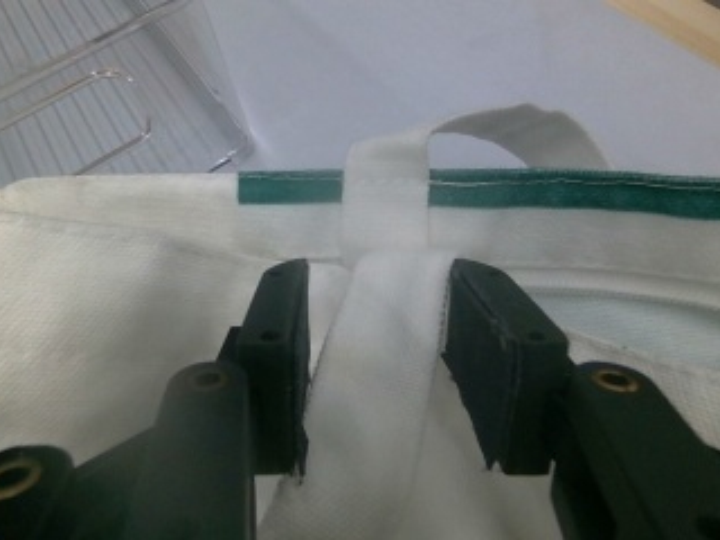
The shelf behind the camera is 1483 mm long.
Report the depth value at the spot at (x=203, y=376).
About 2.7 inches
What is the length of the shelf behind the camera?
1483 mm
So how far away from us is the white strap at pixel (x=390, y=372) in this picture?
About 3.6 inches
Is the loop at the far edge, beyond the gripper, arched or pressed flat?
Arched
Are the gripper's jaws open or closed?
Open
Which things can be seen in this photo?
A white fabric item with straps and green trim, a clear rack-like object with metal wires, a pale wood-coloured edge and a black gripper.
